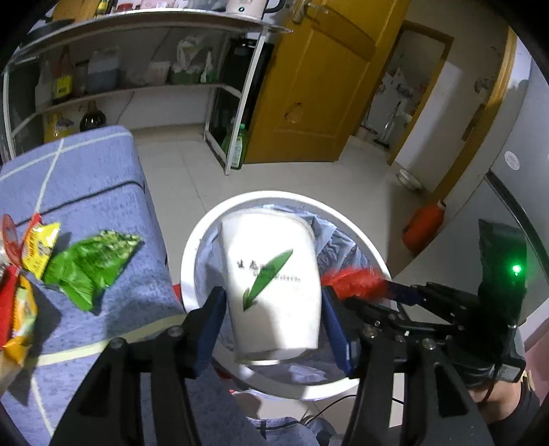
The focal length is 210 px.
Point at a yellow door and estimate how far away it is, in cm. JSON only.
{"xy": [319, 85], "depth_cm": 87.9}
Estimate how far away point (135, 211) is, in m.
0.163
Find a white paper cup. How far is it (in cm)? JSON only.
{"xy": [271, 285], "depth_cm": 10.0}
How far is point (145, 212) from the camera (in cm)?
16.9
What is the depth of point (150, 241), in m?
0.151
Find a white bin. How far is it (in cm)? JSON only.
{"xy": [192, 247], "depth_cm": 18.1}
